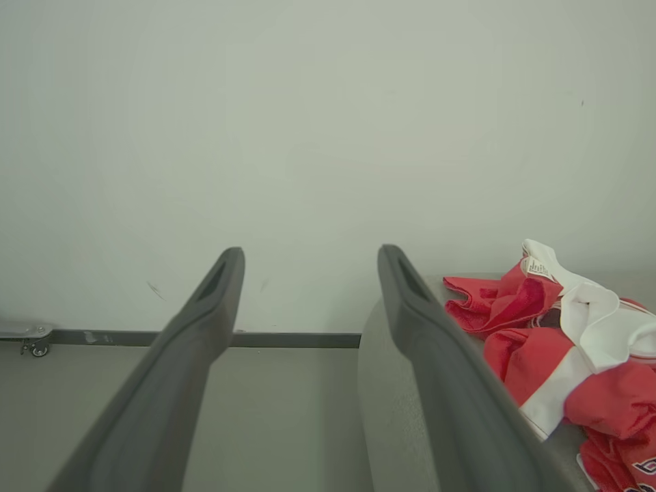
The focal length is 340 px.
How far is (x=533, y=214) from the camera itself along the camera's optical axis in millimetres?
753

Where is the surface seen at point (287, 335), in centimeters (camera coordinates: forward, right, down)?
(88.9, -11.0, 23.8)

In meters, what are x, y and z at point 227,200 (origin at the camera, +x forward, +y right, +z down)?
(0.715, -0.215, -0.098)

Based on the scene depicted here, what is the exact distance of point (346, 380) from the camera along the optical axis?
826mm

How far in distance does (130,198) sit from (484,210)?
2.470 feet

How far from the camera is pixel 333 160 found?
0.687 metres

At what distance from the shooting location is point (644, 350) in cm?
29.5

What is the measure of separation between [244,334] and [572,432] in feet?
2.401

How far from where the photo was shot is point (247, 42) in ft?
1.954

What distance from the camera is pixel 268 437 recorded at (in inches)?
26.53

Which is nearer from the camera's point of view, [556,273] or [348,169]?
[556,273]

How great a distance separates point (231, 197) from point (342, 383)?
0.513 m

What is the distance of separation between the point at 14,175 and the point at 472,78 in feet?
3.073

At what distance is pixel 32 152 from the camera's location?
2.146ft

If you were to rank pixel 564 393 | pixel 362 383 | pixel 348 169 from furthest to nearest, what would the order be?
pixel 348 169
pixel 362 383
pixel 564 393

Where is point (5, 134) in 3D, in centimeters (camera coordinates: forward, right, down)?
(63.8, -66.6, -23.3)

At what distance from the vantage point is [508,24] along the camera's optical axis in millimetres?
598

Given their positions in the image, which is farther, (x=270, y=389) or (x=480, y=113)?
(x=270, y=389)

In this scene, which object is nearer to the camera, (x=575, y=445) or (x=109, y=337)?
(x=575, y=445)

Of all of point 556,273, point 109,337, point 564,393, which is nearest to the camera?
point 564,393

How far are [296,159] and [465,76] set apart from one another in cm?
32.7

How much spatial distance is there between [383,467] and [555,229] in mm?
624

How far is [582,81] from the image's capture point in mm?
640
